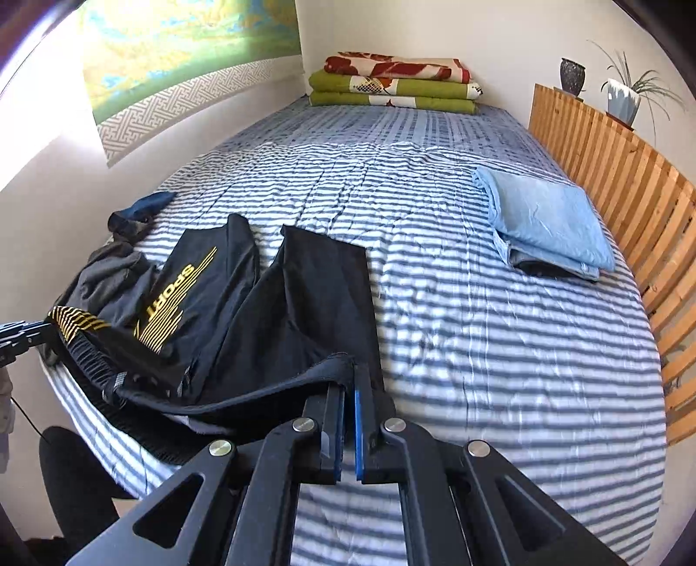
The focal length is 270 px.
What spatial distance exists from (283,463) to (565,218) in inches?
21.12

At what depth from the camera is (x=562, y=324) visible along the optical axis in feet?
1.008

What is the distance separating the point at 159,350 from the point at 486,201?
0.666 meters

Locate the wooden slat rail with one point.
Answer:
(630, 196)

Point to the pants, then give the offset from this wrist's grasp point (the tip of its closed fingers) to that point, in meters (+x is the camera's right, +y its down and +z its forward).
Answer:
[304,304], offset (-0.063, -0.036, 0.211)

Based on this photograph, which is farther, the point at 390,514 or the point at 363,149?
the point at 363,149

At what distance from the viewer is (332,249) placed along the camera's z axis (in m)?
0.402

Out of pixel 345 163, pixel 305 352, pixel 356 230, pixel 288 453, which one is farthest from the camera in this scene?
pixel 345 163

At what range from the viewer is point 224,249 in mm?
432

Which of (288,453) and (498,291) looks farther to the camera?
(498,291)

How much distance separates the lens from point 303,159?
705 millimetres

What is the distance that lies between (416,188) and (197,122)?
3.334ft

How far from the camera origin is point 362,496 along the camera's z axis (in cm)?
21.7

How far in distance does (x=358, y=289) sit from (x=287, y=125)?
108.7 centimetres

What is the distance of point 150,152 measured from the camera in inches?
25.86

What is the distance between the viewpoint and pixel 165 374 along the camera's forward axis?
27.4cm

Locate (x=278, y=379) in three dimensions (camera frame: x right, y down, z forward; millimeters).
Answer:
(-84, 84, 289)

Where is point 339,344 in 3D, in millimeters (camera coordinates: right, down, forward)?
(-16, 46, 308)

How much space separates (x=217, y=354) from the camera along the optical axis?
0.997 feet
